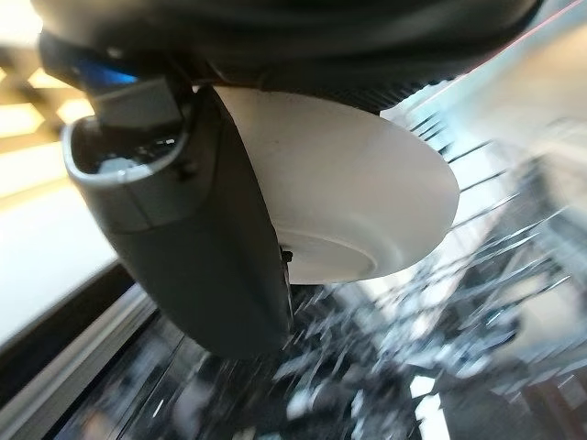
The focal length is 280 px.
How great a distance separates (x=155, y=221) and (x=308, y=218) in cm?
6.2

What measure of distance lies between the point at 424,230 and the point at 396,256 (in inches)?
0.67

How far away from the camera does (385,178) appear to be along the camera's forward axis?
104 millimetres

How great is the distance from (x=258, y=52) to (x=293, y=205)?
58mm

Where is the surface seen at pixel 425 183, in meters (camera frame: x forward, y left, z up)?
(0.111, -0.053, 0.019)

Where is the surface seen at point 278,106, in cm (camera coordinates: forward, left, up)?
(7.8, 0.4, 3.5)

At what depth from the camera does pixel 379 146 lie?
0.096 m

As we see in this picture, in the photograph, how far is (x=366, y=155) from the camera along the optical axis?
9.6 centimetres

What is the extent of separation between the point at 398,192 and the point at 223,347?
84mm

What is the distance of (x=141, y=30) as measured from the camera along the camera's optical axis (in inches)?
1.70

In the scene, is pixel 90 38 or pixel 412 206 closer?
pixel 90 38

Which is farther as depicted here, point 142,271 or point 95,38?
point 142,271

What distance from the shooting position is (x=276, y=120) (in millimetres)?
80

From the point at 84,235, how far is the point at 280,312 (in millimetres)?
159

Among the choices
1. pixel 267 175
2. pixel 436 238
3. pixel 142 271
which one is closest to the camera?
pixel 142 271

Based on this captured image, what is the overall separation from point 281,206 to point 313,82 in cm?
4.8

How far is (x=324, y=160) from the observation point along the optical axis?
0.309ft

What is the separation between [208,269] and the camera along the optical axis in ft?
0.209

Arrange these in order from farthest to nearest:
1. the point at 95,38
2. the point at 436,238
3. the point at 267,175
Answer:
1. the point at 436,238
2. the point at 267,175
3. the point at 95,38

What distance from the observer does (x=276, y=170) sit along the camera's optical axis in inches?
3.71

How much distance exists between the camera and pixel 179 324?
76 mm

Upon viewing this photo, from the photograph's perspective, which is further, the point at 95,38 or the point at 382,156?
the point at 382,156

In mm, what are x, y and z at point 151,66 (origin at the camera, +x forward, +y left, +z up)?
(47, 24, 28)
